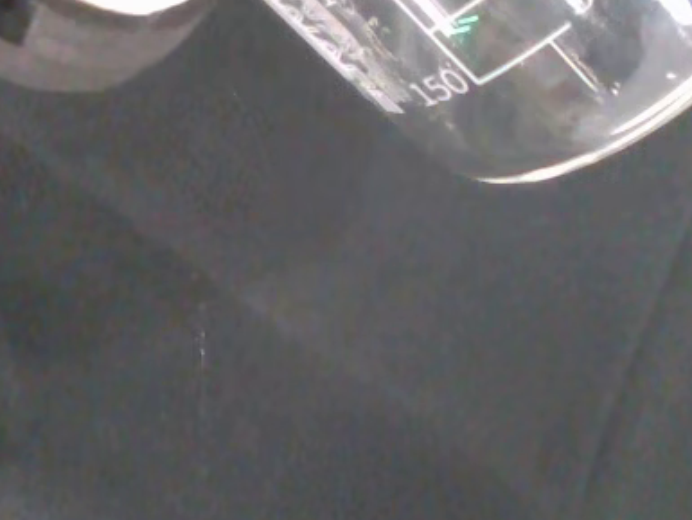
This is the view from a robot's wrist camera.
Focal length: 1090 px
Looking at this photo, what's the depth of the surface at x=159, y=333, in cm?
28.0 cm
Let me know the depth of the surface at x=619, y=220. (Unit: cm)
39.0 cm
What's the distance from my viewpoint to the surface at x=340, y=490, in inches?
12.4 in
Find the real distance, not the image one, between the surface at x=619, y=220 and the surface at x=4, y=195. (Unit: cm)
22.0 cm
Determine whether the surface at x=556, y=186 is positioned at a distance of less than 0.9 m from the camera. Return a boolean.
true
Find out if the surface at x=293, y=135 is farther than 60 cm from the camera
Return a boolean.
false
